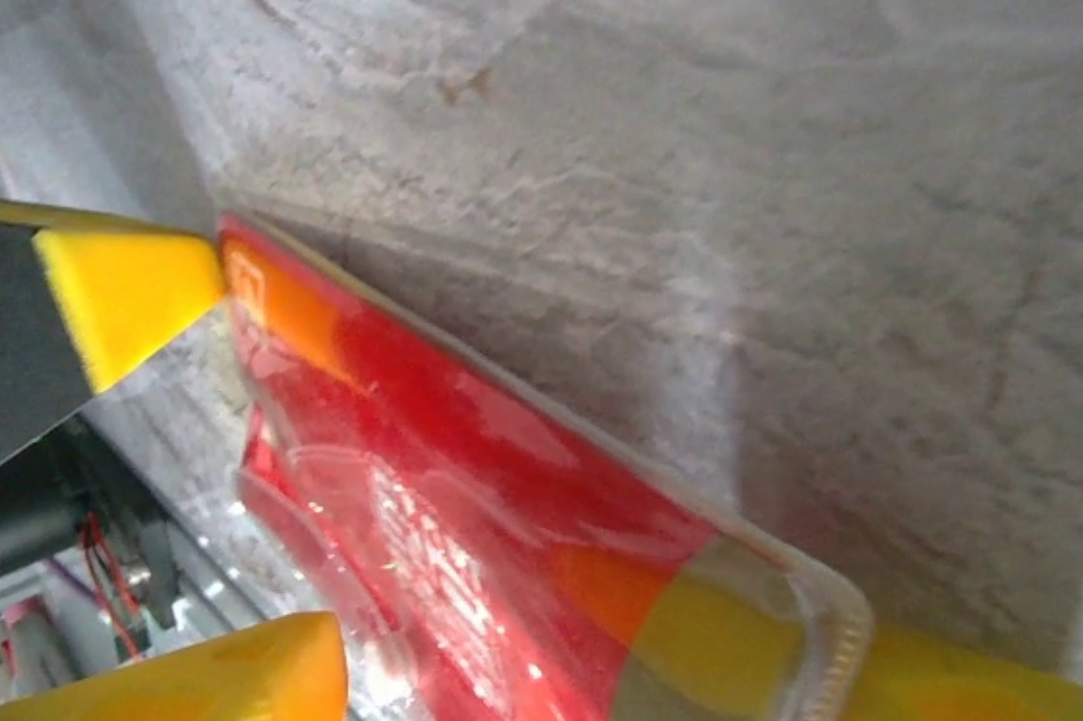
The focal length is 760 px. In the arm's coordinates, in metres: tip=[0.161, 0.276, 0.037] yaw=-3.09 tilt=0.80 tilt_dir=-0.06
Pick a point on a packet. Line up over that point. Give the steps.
Packet: at (445, 513)
Spot straight below the gripper: (552, 644)
Offset right in the picture ≈ -0.025 m
Offset up in the picture ≈ 0.007 m
Picture right, in the arm's axes = (cos(yaw), sin(yaw)) = (cos(-3.09), sin(-3.09)) = (-0.999, -0.052)
Picture up, in the arm's axes = (-sin(yaw), cos(yaw)) = (0.052, -0.999)
Move = offset right × picture right + offset up × picture up = -0.025 × (-0.999, -0.052) + 0.007 × (0.052, -0.999) = (0.025, -0.006) m
Goal = tip + move = (0.161, 0.276) + (0.025, -0.006) = (0.186, 0.270) m
Length of the move = √(0.025² + (-0.006)²) = 0.026 m
Lined up to begin with (within 0.02 m)? 0.026 ≥ 0.02, so no
